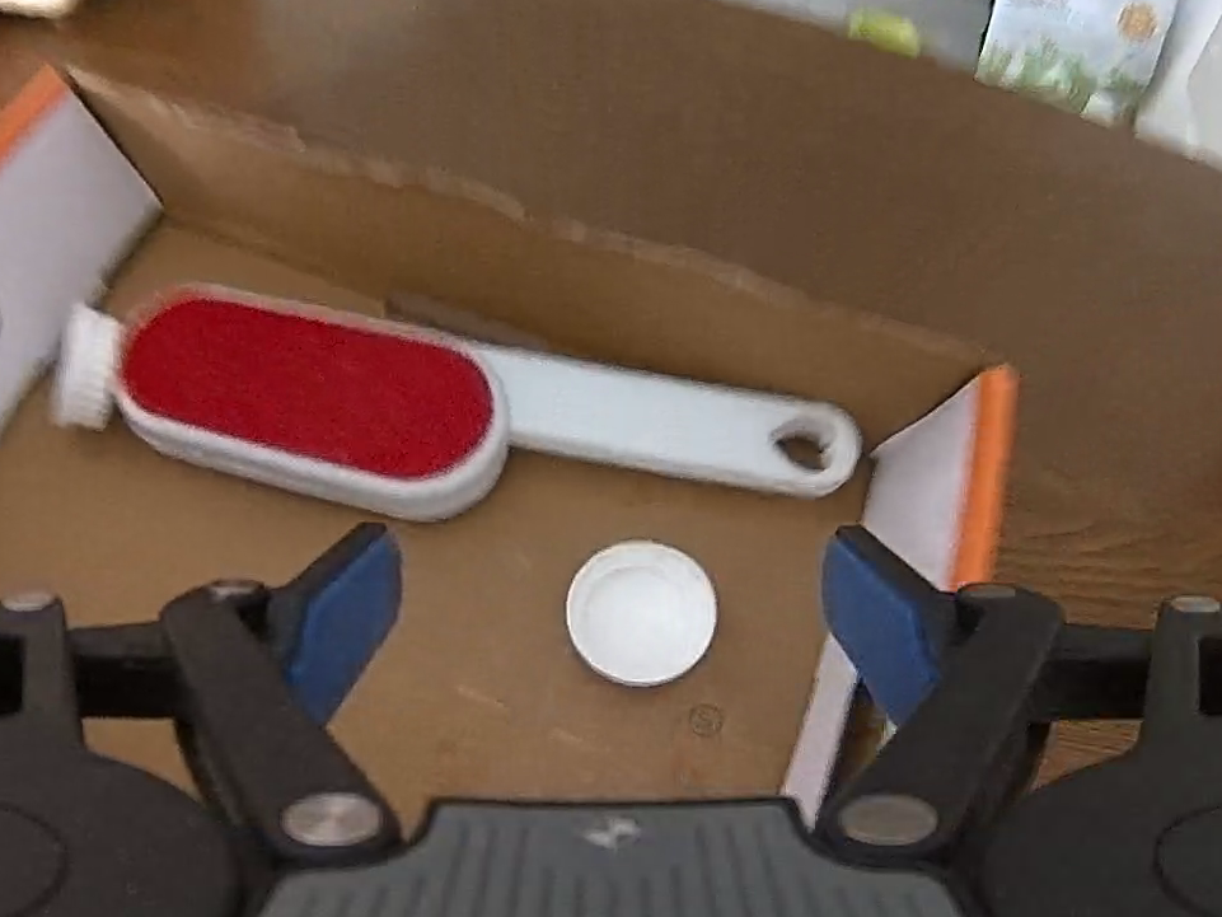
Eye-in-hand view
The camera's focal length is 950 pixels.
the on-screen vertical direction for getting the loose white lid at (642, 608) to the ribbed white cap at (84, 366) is up
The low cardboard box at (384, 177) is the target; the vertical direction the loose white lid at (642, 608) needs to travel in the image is up.
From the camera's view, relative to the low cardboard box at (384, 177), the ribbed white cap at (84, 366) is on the left.
